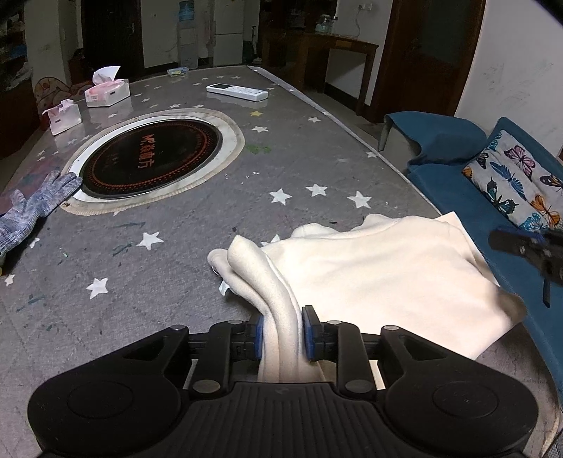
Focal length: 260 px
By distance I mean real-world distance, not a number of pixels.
Prompt: Distance between the point at (422, 203) and the point at (490, 168) please
No need to be exact. Reply in plain English.
Response: The 3D distance between the point at (422, 203) and the point at (490, 168) comes to 1.11 m.

Prompt: Camera-wise, the point at (490, 168) or the point at (82, 254), which is closer? Reply in plain English.
Response: From the camera's viewpoint, the closer of the point at (490, 168) and the point at (82, 254) is the point at (82, 254).

Prompt: Depth check: is the point at (199, 386) in front of the point at (397, 246) from the camera's point of view? Answer yes or no.
Response: yes

Prompt: From where the camera stands, is the point at (422, 203) or the point at (180, 329) closer? Reply in plain English.
Response: Out of the point at (422, 203) and the point at (180, 329), closest to the camera is the point at (180, 329).

